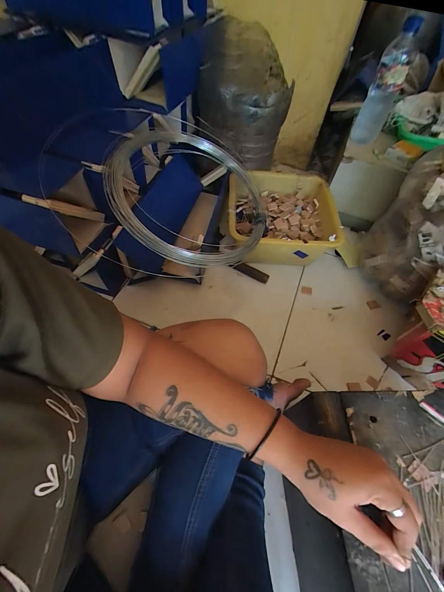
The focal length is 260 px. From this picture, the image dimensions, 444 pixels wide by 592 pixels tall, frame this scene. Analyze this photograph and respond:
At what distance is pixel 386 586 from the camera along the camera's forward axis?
23.0cm

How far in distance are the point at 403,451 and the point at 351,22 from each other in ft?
3.433

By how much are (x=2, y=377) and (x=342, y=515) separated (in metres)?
0.287

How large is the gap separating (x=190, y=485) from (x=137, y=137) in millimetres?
654

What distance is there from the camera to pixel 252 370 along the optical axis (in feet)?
1.172

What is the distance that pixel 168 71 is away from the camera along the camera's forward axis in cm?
57.8

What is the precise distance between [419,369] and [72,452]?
1.903ft

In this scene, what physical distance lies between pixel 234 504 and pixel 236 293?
0.413 meters

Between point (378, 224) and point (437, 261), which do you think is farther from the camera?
point (378, 224)

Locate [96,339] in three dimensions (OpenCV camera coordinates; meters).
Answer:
(-0.109, 0.038, 0.225)

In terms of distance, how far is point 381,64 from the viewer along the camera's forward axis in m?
0.590

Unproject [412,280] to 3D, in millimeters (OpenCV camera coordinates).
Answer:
(431, -35, 581)

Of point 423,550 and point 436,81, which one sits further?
point 436,81

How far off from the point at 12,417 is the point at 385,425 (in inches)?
14.28

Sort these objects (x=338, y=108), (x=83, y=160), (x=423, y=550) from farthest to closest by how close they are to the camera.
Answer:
(x=338, y=108), (x=83, y=160), (x=423, y=550)

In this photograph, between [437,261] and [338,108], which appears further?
[338,108]

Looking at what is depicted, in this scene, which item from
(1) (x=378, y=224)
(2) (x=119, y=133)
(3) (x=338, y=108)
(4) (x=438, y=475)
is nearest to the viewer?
(4) (x=438, y=475)

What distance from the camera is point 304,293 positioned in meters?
0.662

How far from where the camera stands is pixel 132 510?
411 millimetres

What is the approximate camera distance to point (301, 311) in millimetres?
629

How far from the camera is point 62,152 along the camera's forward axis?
0.485 metres

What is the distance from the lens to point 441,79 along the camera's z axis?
0.838m

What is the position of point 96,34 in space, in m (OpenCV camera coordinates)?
(-0.255, -0.530, 0.521)
